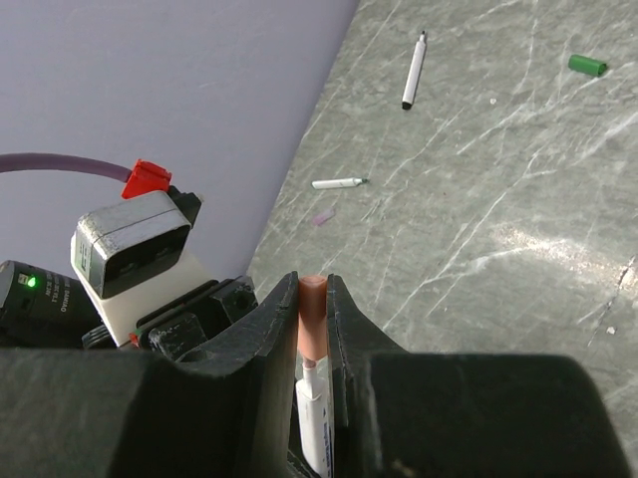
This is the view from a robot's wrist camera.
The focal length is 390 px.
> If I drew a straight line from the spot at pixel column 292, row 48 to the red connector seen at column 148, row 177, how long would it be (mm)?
Approximately 540 mm
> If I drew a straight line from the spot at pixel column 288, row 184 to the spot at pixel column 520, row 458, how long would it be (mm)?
Approximately 657 mm
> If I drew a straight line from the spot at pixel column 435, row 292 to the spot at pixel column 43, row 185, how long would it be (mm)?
Approximately 518 mm
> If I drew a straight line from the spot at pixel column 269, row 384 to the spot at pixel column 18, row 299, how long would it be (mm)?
Approximately 208 mm
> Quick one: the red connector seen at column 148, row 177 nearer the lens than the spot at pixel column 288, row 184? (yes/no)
Yes
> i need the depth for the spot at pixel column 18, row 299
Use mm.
Approximately 212 mm
